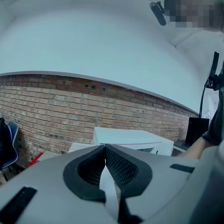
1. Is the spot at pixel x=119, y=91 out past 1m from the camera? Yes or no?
No
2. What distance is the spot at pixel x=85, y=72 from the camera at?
Approximately 0.600m
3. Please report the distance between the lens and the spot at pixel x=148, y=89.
Approximately 0.806m
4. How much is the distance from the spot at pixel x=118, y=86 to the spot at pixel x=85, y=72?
Approximately 0.402m
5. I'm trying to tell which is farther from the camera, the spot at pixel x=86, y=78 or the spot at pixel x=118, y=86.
The spot at pixel x=118, y=86
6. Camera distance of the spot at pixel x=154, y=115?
Approximately 1.015m
